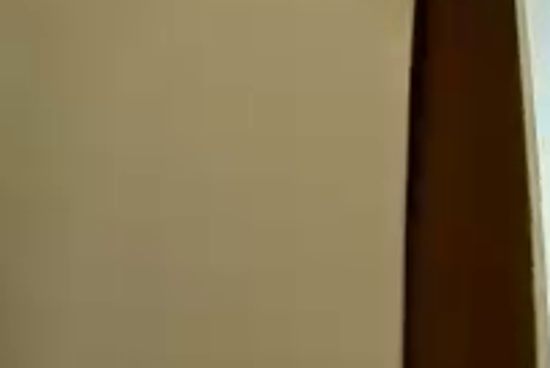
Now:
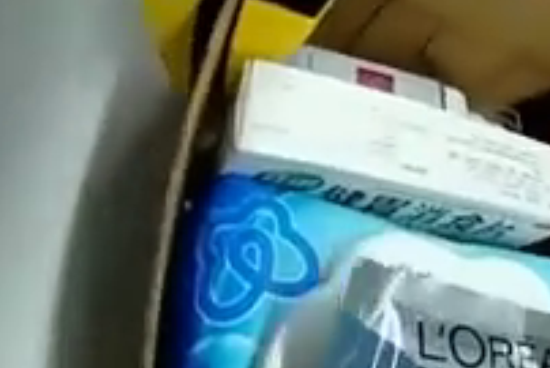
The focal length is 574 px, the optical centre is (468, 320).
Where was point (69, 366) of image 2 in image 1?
out of view
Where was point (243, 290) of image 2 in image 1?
out of view
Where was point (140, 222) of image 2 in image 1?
out of view
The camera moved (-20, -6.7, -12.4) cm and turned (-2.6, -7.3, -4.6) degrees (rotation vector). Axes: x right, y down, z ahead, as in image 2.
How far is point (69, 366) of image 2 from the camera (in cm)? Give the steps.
In image 1: out of view, so can't triangulate
Depth by eye ≈ 15.4 cm
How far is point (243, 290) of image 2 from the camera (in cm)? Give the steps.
In image 1: out of view, so can't triangulate
Depth by eye ≈ 14.4 cm
